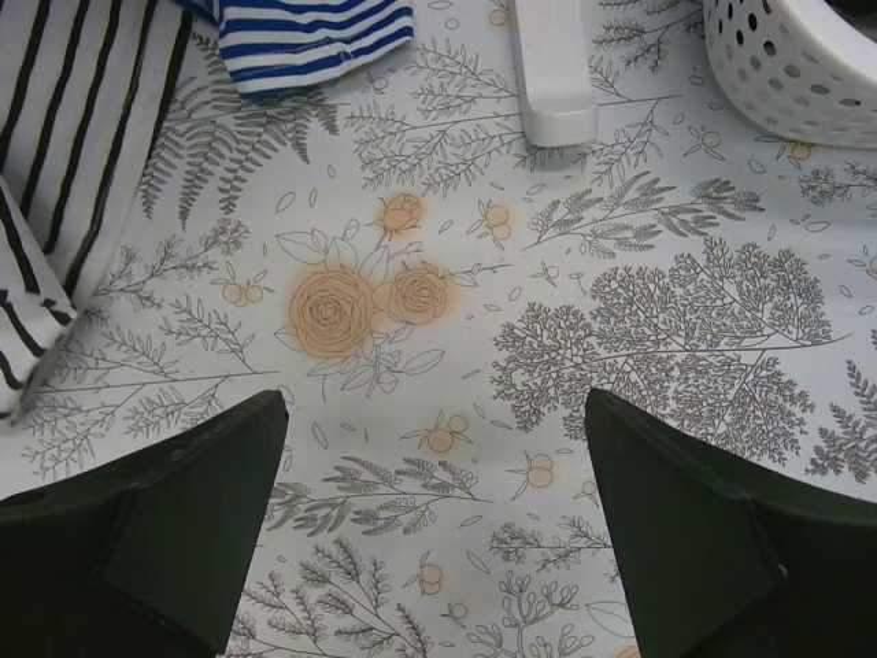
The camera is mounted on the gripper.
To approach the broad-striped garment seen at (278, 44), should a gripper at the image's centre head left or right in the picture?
Left

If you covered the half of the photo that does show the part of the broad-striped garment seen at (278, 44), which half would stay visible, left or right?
Right

